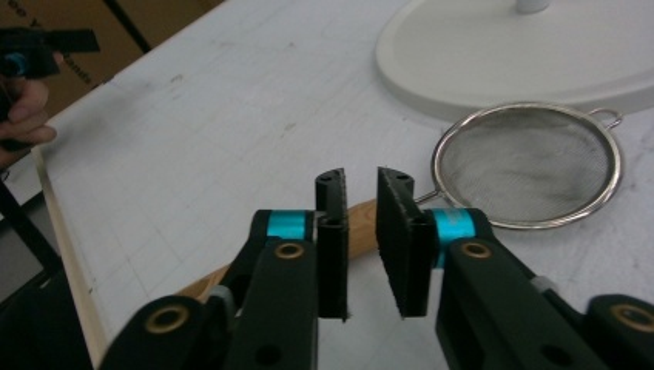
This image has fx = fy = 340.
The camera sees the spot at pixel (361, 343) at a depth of 12.6 centimeters.
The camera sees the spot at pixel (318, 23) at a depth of 34.7 centimeters.
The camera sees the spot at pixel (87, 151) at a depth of 34.7 centimeters.
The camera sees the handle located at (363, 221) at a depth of 14.7 centimeters.
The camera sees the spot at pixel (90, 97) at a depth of 48.0 centimeters.
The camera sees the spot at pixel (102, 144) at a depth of 34.7 centimeters.
